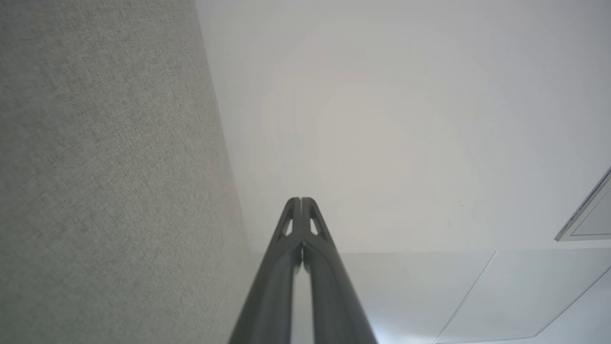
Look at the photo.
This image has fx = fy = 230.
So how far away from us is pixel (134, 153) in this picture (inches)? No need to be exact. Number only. 7
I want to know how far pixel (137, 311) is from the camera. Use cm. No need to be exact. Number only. 17
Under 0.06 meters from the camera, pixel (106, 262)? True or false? False
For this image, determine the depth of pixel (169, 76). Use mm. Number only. 219
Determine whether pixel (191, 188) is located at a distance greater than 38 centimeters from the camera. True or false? False
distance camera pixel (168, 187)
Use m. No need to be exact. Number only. 0.21
